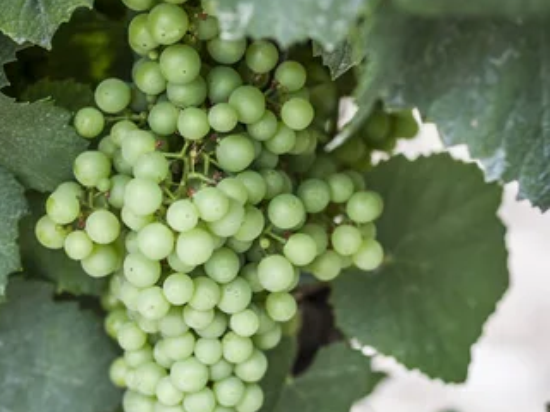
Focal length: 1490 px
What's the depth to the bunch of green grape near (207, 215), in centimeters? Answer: 43.7
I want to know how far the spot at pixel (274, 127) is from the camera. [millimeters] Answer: 451
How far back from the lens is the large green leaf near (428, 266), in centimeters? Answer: 53.3
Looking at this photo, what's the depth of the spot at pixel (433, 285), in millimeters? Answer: 530
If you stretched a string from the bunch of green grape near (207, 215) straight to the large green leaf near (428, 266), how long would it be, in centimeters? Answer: 12.6
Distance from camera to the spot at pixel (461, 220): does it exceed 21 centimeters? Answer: Yes
